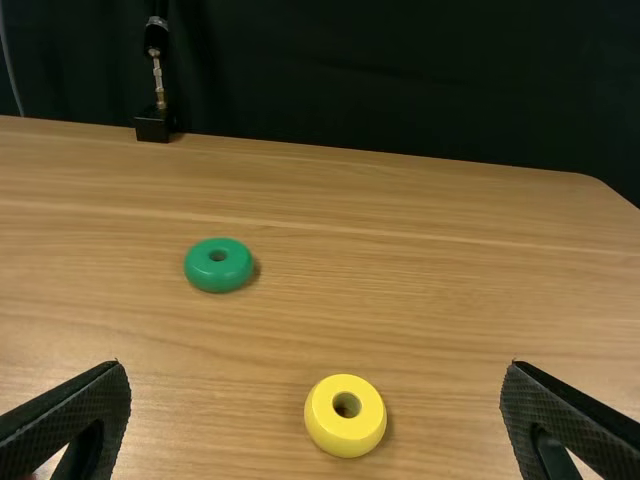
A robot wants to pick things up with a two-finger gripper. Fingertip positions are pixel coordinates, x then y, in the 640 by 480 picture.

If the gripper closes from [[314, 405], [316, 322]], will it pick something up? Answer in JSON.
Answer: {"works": false, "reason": "finger_hits_object"}

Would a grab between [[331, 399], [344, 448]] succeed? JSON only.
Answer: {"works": false, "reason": "too_narrow"}

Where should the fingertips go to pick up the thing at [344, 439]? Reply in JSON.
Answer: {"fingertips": [[288, 404], [399, 442]]}

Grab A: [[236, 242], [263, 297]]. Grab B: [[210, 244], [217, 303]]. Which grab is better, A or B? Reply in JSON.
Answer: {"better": "B", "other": "slips"}

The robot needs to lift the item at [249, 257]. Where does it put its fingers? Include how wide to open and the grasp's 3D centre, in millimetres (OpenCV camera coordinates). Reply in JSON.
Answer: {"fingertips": [[172, 274], [264, 268]], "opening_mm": 78, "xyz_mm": [-81, 26, 336]}

